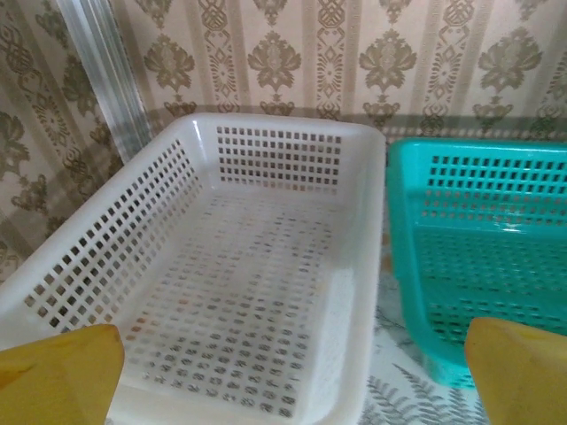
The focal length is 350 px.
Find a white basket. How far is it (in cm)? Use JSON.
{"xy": [227, 250], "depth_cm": 40.5}
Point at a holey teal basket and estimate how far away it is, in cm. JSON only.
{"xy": [479, 205], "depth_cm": 40.3}
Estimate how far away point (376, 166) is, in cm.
35.1
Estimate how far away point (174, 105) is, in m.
0.498
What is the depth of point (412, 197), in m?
0.409
